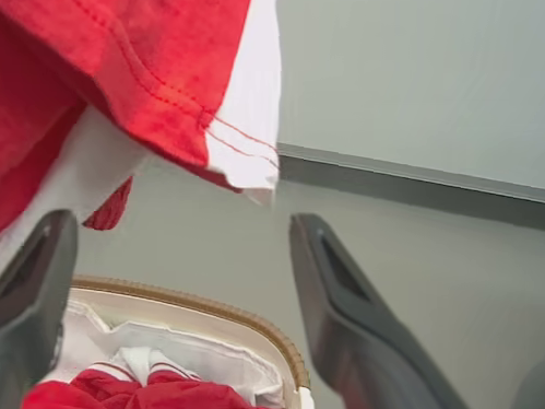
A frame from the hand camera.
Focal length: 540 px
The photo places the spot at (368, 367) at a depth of eight centimetres.
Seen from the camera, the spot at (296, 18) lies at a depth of sixty-two centimetres.
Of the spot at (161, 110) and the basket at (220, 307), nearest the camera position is the spot at (161, 110).
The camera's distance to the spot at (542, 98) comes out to sixty-two centimetres.
